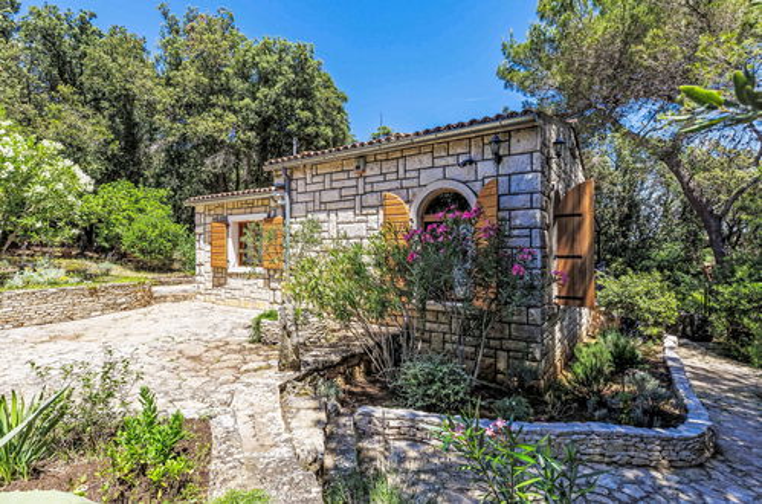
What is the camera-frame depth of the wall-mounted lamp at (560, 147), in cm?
539.1
